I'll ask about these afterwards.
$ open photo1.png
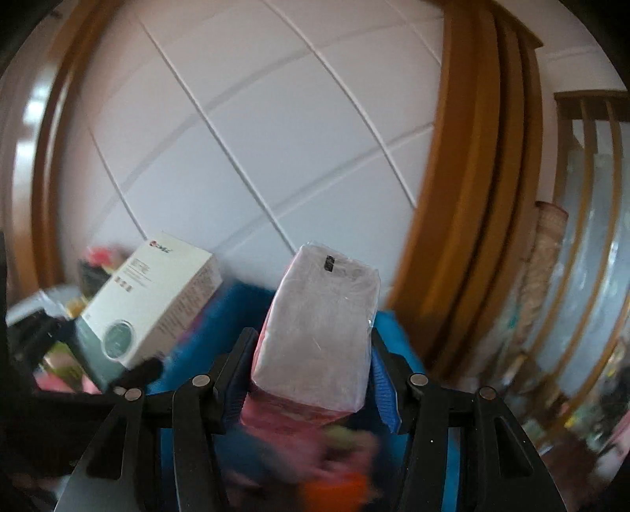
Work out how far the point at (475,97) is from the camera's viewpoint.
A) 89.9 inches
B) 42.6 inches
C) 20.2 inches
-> C
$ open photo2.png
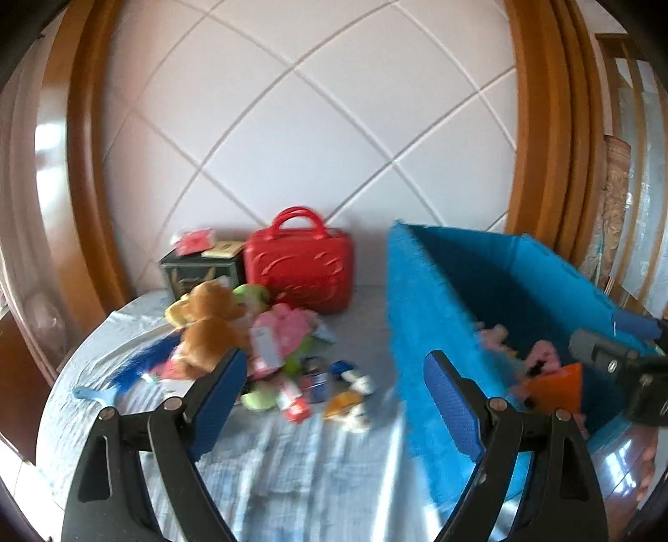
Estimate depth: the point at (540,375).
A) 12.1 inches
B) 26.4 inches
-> A
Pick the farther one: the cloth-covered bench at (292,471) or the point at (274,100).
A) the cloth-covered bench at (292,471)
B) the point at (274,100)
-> B
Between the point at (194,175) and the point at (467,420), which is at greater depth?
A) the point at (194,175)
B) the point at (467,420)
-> A
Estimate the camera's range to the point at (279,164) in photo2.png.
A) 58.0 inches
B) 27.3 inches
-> B
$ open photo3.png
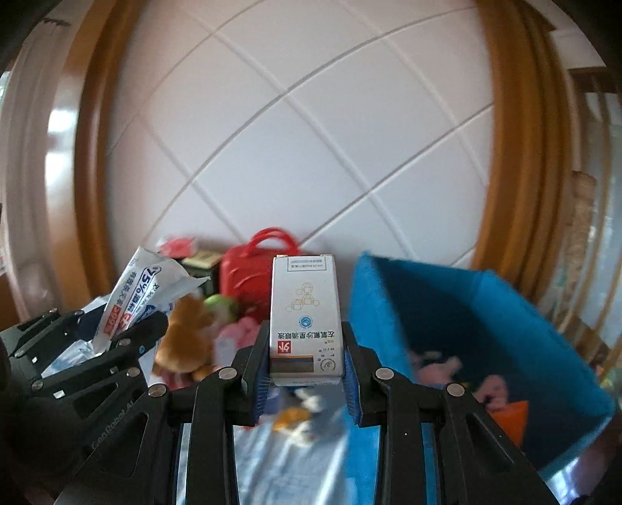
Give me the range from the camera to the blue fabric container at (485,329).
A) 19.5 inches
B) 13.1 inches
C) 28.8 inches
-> A
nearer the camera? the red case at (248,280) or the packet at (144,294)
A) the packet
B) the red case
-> A
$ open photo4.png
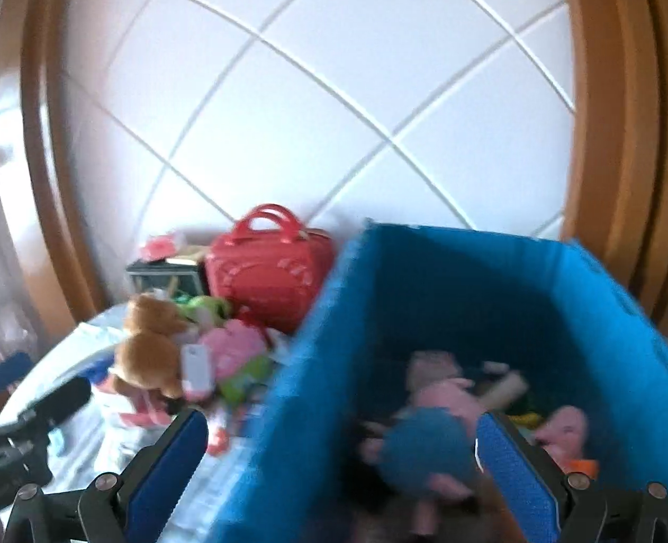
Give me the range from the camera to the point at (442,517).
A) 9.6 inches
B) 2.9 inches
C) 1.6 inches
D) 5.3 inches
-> A
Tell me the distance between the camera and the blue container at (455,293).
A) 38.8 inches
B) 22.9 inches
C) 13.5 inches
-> B
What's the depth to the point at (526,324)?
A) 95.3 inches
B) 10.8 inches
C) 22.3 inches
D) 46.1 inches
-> C
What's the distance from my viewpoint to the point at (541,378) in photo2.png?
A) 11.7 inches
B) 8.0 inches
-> A
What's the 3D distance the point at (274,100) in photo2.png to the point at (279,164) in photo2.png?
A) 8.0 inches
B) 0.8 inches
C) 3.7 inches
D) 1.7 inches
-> A
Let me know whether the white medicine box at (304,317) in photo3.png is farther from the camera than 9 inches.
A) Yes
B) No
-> B
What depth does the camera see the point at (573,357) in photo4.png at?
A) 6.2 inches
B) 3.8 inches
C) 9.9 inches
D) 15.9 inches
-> D
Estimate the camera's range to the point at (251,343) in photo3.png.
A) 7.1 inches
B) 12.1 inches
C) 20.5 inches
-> C
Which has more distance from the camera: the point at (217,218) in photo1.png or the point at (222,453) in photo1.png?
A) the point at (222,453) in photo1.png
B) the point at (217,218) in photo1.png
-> B
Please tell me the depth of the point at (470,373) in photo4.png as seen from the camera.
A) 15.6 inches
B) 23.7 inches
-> B
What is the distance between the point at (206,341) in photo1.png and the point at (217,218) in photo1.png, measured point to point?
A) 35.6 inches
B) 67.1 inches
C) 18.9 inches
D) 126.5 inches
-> C
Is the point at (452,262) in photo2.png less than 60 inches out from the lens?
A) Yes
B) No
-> A
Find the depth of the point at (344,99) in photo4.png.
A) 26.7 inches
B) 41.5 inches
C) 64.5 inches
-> A
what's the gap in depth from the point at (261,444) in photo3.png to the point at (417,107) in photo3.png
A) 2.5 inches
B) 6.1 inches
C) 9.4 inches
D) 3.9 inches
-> C
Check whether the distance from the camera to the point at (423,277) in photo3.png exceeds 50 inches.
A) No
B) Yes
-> A
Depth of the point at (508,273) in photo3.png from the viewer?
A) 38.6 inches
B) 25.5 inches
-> B
